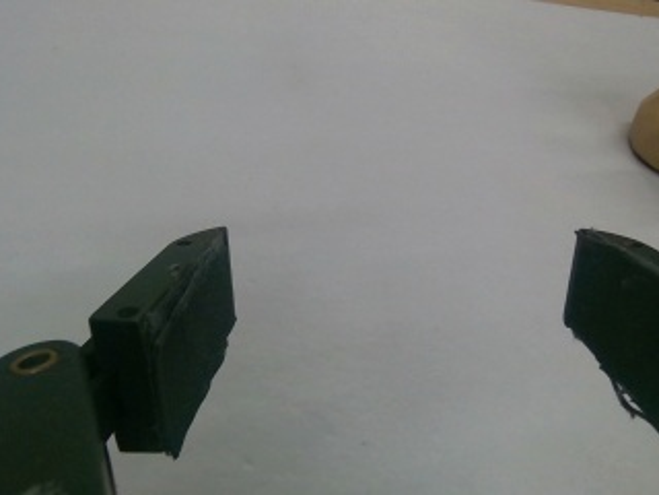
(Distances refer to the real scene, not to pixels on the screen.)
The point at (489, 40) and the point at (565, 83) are 3 in apart.
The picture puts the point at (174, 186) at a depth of 8 in.
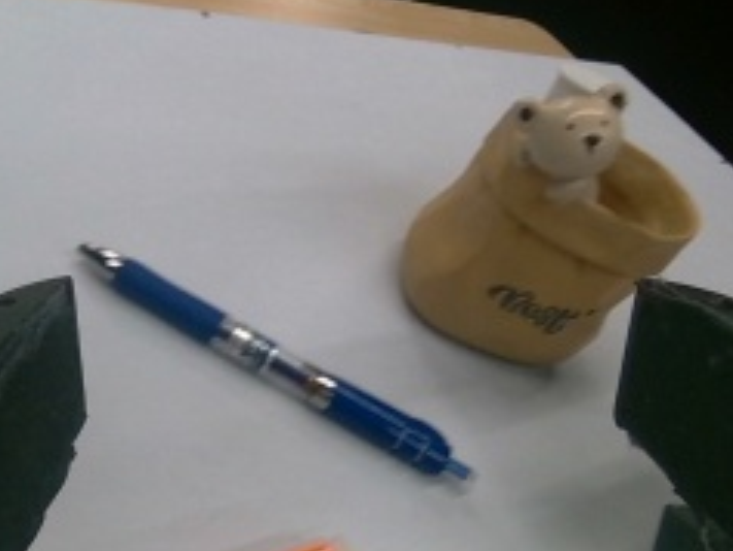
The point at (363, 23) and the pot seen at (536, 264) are 13 in apart.
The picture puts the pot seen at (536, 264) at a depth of 10 in.
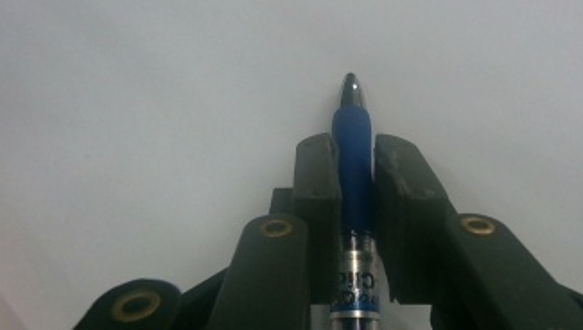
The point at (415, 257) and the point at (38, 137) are 5 in apart.
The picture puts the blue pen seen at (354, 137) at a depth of 4 in.
